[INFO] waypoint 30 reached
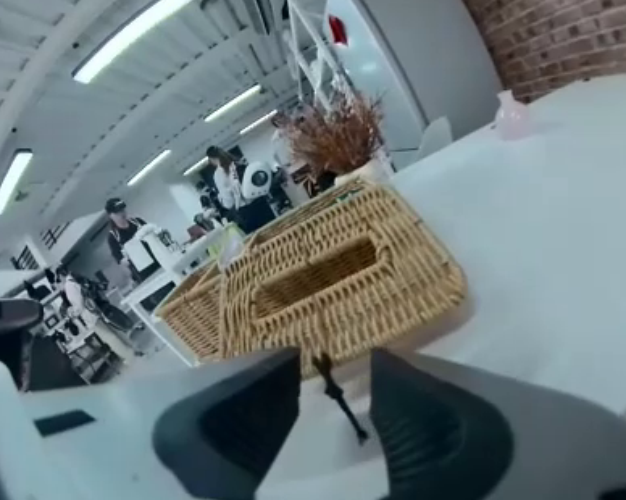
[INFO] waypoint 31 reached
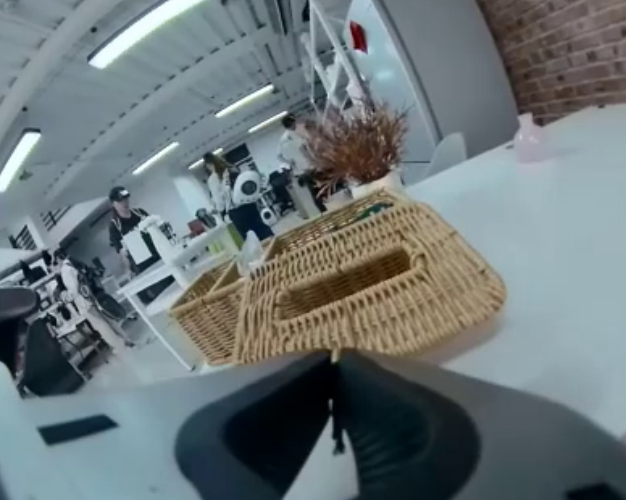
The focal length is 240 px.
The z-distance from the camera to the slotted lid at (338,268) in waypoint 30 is 0.20 meters.
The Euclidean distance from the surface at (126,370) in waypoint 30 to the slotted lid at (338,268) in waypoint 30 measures 3.93 meters.
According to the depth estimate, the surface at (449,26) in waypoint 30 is 0.72 meters from the camera.
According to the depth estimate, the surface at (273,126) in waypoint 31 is 4.47 meters from the camera.
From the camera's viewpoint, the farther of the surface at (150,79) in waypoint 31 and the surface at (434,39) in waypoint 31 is the surface at (150,79) in waypoint 31.
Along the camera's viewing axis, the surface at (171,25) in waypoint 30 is 1.80 meters out.
